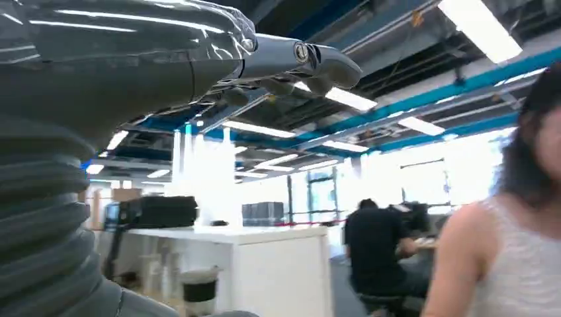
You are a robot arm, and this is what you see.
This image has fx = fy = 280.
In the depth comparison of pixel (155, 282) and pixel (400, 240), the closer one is pixel (155, 282).
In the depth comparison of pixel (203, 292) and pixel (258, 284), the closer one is pixel (258, 284).
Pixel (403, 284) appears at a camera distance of 69 inches.
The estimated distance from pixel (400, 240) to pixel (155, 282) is 57 inches.
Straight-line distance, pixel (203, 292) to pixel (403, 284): 60 inches.
